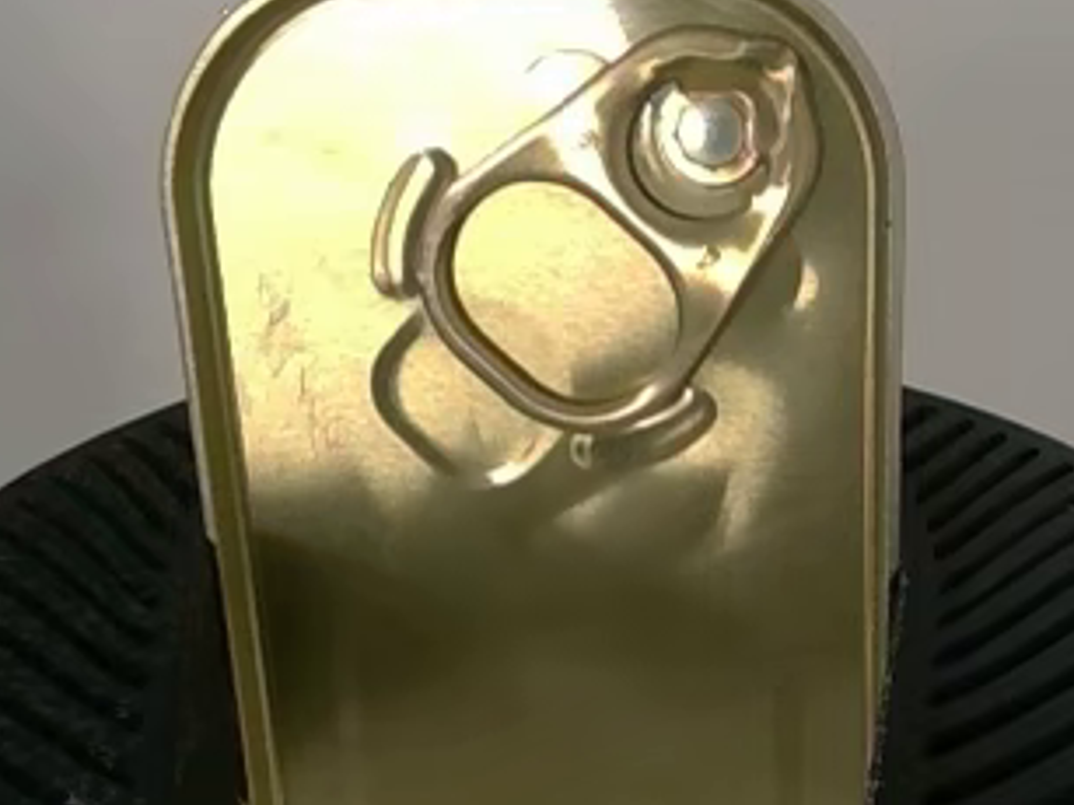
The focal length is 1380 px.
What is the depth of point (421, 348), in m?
0.097
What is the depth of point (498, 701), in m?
0.102
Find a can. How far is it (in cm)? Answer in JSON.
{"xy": [540, 222], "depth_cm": 9.5}
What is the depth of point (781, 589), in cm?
9.9
